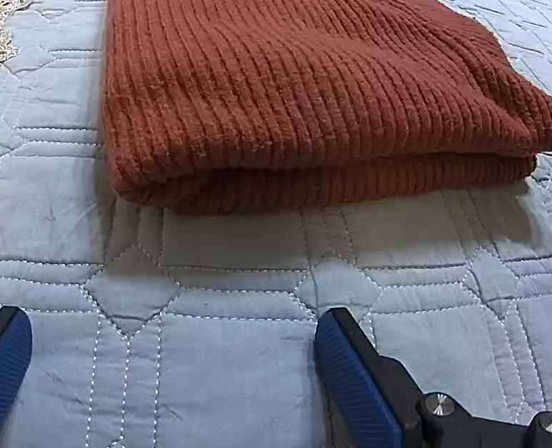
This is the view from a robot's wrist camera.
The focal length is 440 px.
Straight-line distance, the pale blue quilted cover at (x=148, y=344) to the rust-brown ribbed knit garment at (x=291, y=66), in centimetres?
9.3 centimetres
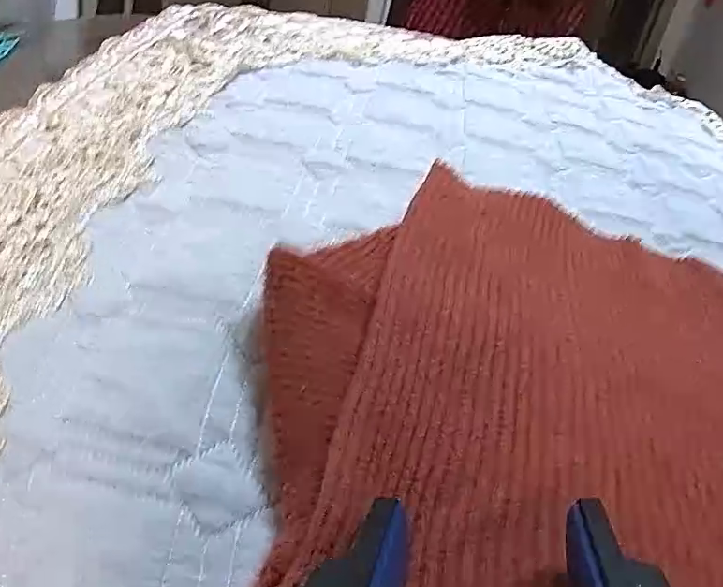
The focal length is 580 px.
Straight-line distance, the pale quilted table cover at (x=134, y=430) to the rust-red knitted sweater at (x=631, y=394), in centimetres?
14.9 centimetres
